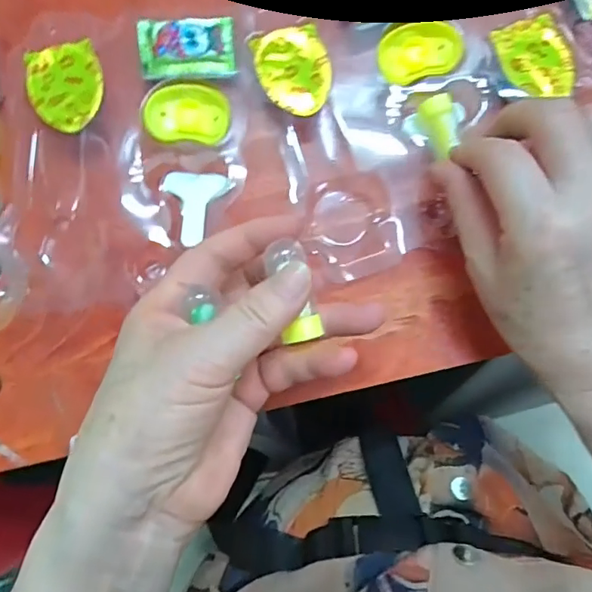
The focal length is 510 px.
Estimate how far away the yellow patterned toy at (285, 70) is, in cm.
28.4
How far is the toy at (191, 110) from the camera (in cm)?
28.5
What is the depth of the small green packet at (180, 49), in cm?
28.8
